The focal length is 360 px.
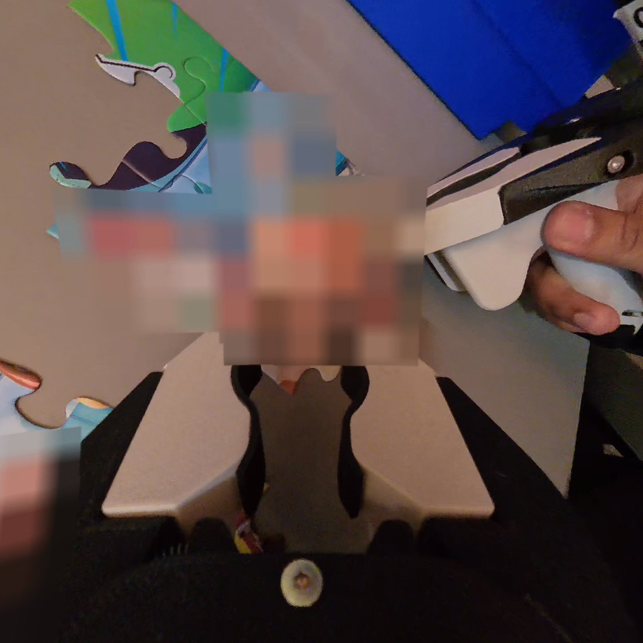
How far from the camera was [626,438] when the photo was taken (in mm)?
370

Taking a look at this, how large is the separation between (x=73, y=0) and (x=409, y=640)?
0.807 ft

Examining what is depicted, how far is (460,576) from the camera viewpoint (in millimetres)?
50

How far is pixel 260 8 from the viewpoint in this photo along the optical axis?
8.22 inches

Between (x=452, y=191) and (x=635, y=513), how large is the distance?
0.240 meters

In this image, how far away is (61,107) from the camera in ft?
0.482

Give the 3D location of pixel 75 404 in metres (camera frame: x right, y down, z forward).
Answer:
(-0.089, 0.030, 0.123)

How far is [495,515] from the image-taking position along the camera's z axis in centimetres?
6.3

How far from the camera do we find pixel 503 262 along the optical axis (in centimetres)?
16.7

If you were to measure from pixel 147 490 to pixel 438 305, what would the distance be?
0.617 feet

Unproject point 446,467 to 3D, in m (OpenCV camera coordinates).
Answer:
(0.025, 0.029, 0.070)

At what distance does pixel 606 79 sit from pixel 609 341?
1.119 ft

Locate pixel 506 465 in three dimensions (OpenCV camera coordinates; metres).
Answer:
(0.037, 0.029, 0.072)

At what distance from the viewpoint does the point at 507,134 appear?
0.294 m

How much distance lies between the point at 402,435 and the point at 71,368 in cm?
11.9

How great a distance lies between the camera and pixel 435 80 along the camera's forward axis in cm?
25.5

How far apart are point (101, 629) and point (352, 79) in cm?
26.8

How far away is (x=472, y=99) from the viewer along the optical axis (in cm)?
25.2
